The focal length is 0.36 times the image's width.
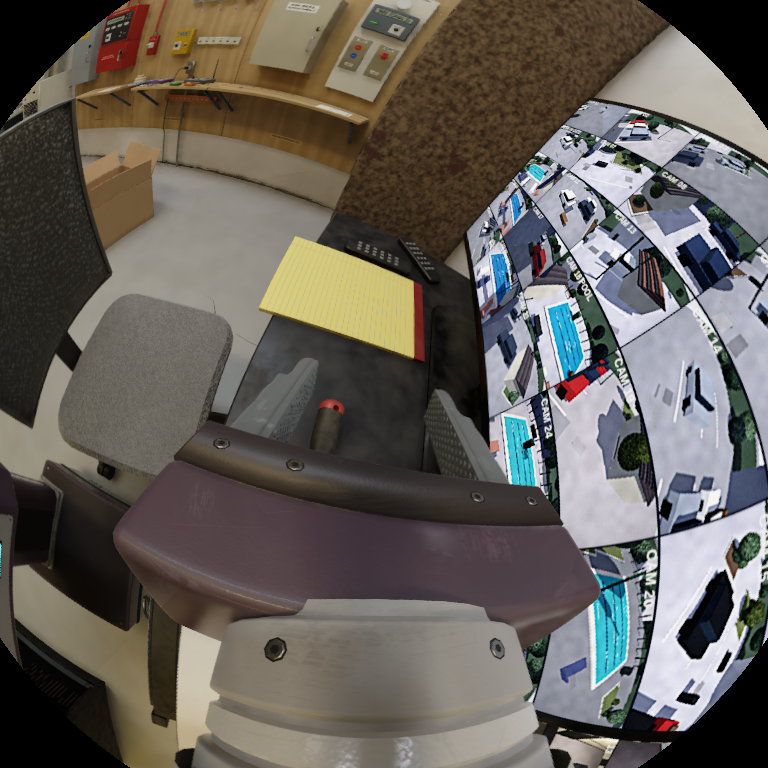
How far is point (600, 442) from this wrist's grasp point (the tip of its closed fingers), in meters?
0.23

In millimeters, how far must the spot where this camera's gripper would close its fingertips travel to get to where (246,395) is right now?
230

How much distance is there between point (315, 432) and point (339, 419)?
3.6cm

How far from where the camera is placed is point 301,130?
1.27 meters

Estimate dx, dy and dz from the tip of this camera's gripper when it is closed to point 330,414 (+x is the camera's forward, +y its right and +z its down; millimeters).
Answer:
(162, -61, 34)

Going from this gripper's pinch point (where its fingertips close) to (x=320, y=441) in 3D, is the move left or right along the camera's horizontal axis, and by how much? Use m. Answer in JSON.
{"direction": "left", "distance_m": 0.070}

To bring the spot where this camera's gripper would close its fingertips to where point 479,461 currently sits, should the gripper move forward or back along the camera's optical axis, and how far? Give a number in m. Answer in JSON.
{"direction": "back", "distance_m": 0.076}

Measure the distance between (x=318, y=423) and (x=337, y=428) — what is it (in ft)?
0.08

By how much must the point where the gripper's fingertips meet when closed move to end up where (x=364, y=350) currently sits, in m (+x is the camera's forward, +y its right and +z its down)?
(0.269, -0.025, -0.060)

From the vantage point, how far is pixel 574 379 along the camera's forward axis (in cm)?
26.4

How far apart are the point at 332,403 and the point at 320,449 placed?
0.06 metres

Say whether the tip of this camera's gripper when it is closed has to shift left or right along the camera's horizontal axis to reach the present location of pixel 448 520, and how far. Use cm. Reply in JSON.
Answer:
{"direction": "right", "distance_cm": 2.3}

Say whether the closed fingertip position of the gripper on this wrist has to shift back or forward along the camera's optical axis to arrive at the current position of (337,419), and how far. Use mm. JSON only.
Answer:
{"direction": "forward", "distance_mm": 165}

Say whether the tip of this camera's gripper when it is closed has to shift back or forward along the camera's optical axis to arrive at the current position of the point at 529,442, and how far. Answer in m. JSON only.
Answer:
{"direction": "forward", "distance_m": 0.112}

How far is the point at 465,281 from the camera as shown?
0.72 metres

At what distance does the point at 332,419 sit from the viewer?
346 millimetres

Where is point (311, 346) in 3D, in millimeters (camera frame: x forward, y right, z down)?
(413, -111, -57)

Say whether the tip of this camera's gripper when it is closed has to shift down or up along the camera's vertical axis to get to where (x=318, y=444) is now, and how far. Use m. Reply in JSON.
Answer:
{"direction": "down", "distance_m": 0.069}

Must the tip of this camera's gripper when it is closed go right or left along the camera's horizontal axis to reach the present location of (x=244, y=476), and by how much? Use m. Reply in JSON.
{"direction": "left", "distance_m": 0.025}

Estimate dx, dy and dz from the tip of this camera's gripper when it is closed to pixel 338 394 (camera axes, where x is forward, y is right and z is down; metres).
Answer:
(0.214, -0.059, 0.011)
